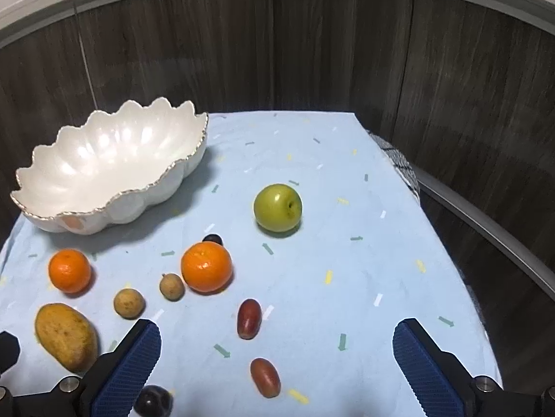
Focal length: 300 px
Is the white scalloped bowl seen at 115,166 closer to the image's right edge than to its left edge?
no
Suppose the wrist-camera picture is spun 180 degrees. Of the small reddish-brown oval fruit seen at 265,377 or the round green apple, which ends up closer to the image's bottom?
the round green apple
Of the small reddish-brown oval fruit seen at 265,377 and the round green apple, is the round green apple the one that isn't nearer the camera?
yes
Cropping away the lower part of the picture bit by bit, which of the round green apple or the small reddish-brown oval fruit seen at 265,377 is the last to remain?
the round green apple
